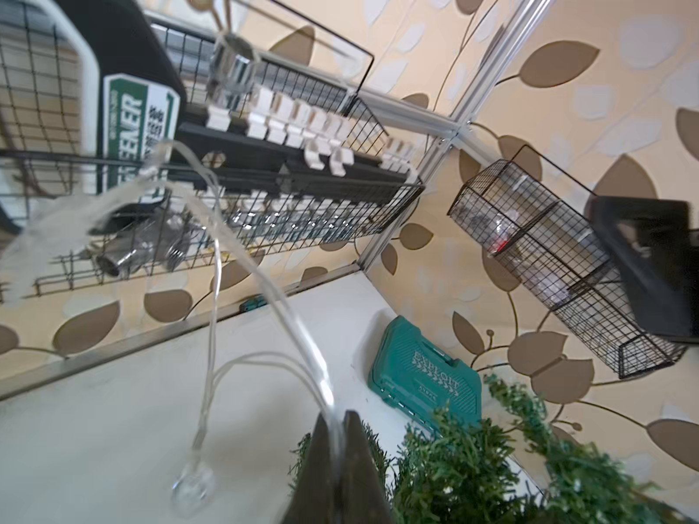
Is it more than 60 cm from the camera to the spot at pixel <372, 160>? Reply YES or NO.
=> NO
What is the depth value of the spot at pixel <387, 216>? Use centimeters. Leave out the unit.
=> 35.8
From the camera, how far is the spot at pixel <551, 129>? Use centimeters. Leave out the unit.
=> 56.6
